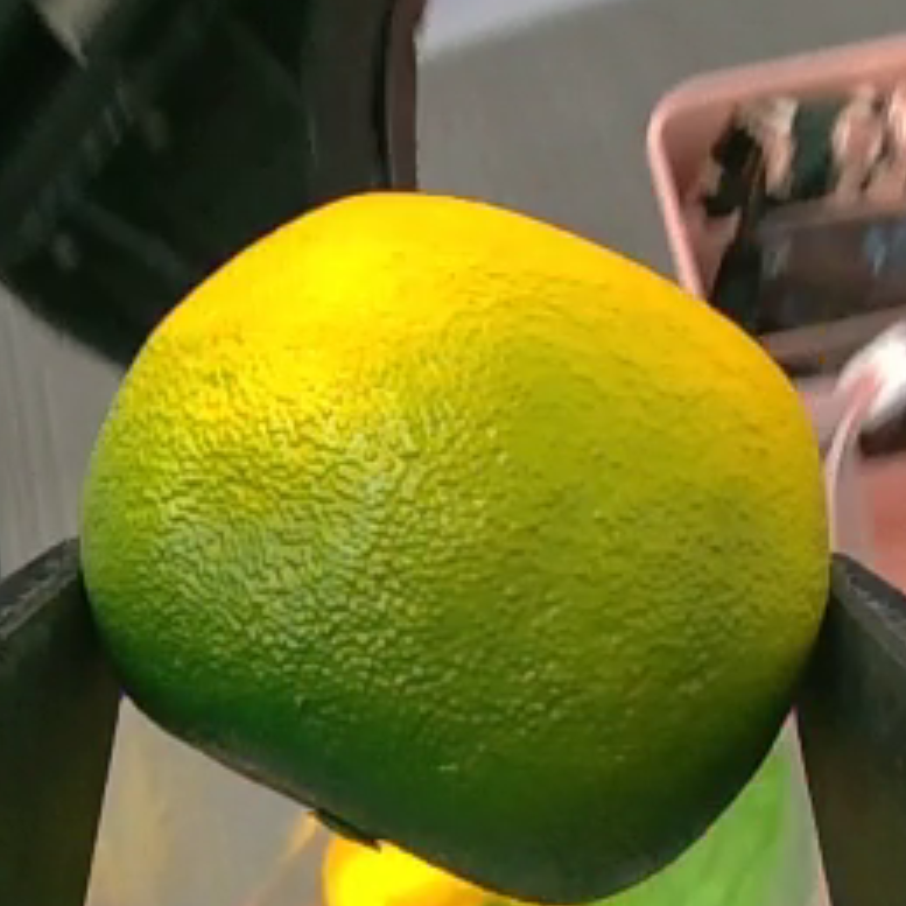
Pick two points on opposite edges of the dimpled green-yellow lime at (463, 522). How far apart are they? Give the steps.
Physical size ≈ 5.6 cm
Edges: (333, 828), (584, 243)
Size in pixels = √((584 - 333)² + (828 - 243)²) = 637 px
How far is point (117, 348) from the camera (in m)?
0.227
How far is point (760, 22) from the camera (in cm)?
69.8
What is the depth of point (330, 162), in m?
0.205
